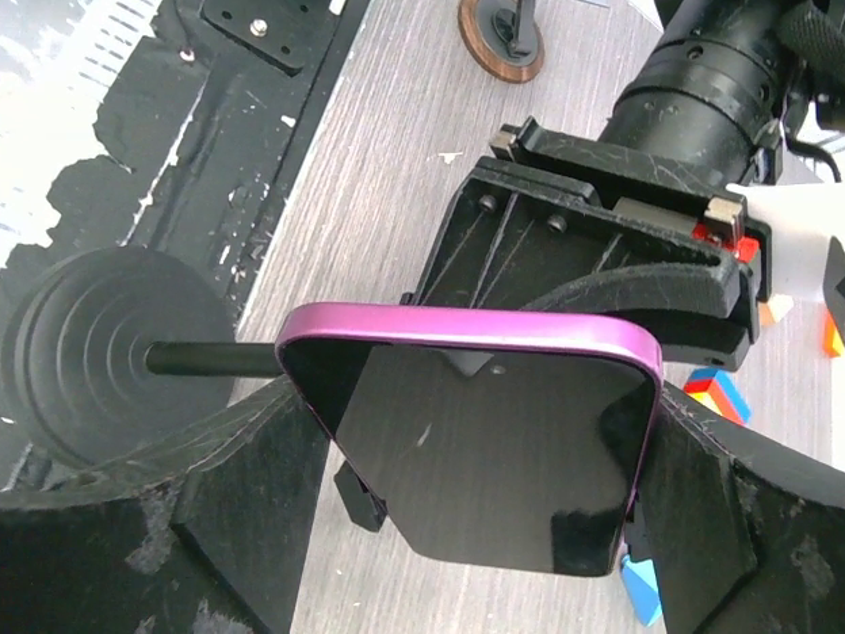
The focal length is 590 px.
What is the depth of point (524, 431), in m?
0.118
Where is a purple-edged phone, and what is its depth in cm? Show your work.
Location: (482, 407)
Edge pixels: (321, 421), (642, 450)
Size in pixels = sqrt((642 - 321)^2 + (450 - 421)^2) = 322 px
Actual size ≈ 6.7 cm
Distance from the camera = focal length * actual size / size in pixels = 590 * 6.7 / 322 = 12.3 cm
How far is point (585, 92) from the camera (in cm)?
58.9
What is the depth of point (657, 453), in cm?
11.9
